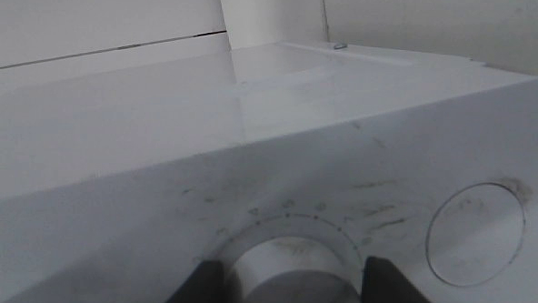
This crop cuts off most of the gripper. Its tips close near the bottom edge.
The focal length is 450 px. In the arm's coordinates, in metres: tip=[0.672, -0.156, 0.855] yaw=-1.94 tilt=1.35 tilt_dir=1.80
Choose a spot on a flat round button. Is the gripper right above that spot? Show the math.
Flat round button: pixel (475, 235)
Spot straight below the gripper: (291, 292)
Error right in the image ≈ -0.007 m (as if seen from straight overhead; perspective puts the point's pixel right of the landing spot)
Error up in the image ≈ -0.011 m (as if seen from straight overhead; perspective puts the point's pixel above the landing spot)
Image right, in the arm's axes = (cos(yaw), sin(yaw)) = (cos(-1.94), sin(-1.94)) = (-0.361, -0.933)
Image up, in the arm's axes = (-sin(yaw), cos(yaw)) = (0.933, -0.361)
Move = error right × image right + error up × image up = -0.007 × (-0.361, -0.933) + (-0.011) × (0.933, -0.361) = (-0.008, 0.011) m
New position = tip + move = (0.672, -0.156) + (-0.008, 0.011) = (0.664, -0.145) m
Distance to move = √((-0.008)² + 0.011²) = 0.014 m
Lined up (within 0.02 m)? 0.014 < 0.02, so yes
